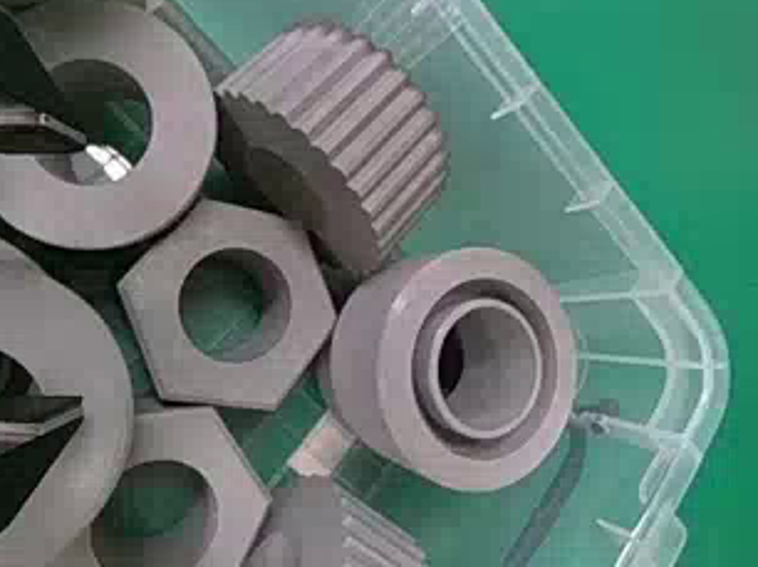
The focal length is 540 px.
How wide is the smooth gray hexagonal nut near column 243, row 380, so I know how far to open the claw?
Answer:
8.4 cm
